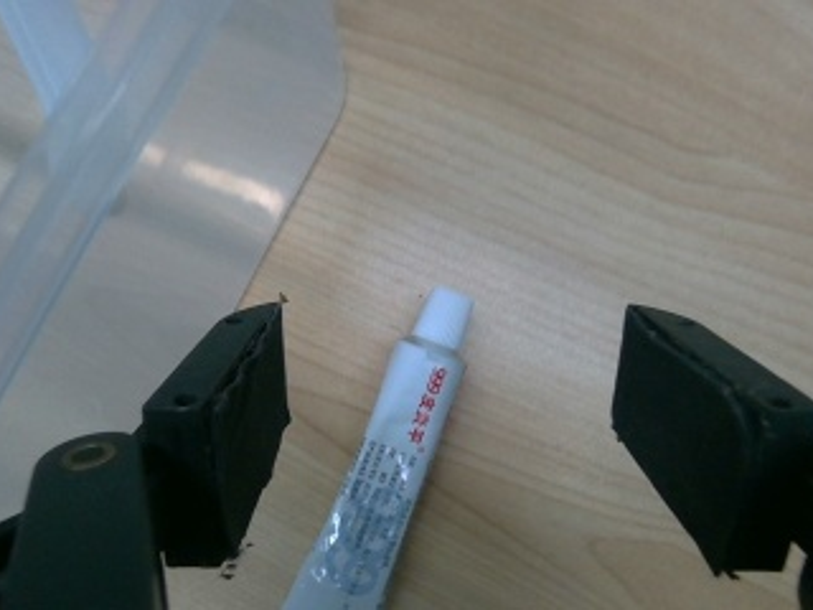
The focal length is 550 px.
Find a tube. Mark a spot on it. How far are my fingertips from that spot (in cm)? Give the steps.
Where the fingertips would meet: at (446, 336), depth ≈ 11.2 cm
Tube: at (341, 580), depth ≈ 15.1 cm
Ahead = object depth - fingertip depth = 15.1 - 11.2 = 3.9 cm
Right of the fingertips ≈ -2.6 cm
Down from the fingertips ≈ 6.9 cm
Straight-line distance = sqrt(ahead^2 + right^2 + down^2) = sqrt(3.9^2 + (-2.6)^2 + 6.9^2) = 8.3 cm
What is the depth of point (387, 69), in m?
0.190
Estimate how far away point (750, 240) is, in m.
0.177
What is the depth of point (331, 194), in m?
0.184
